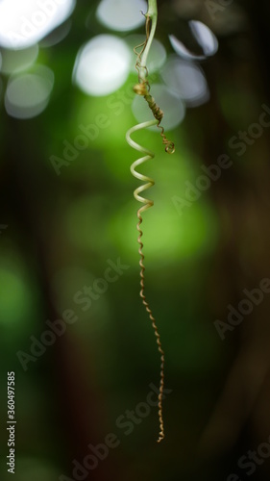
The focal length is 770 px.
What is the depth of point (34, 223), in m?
0.409
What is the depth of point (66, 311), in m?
0.414
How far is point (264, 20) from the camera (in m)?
0.380
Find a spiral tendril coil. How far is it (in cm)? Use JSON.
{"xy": [143, 188], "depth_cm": 28.8}
